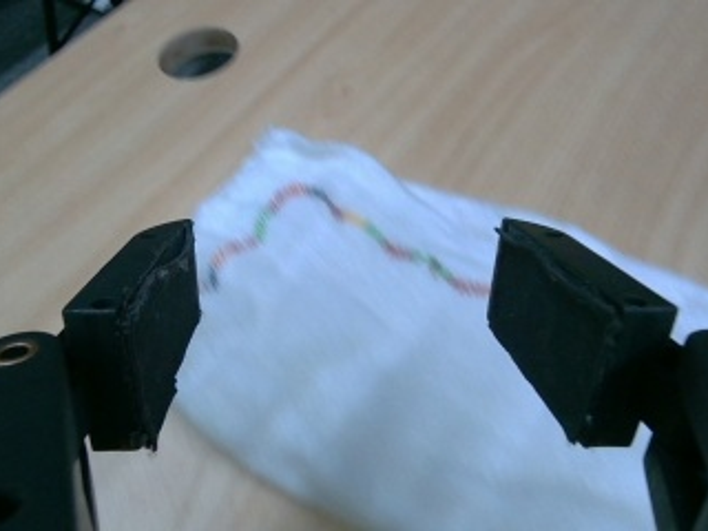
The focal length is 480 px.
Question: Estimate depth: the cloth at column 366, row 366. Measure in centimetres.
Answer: Roughly 18.1 cm.

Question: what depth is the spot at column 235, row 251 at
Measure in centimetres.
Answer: Roughly 20.9 cm.

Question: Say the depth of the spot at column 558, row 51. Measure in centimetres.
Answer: Roughly 26.7 cm.

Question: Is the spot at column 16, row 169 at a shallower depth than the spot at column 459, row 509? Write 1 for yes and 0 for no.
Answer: 0

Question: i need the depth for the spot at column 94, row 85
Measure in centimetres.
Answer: Roughly 27.3 cm.

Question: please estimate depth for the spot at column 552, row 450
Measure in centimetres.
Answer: Roughly 16.4 cm.

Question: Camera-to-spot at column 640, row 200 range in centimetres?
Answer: Roughly 21.5 cm.

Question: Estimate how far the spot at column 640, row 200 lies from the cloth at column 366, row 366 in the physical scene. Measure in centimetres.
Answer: Roughly 13.9 cm.

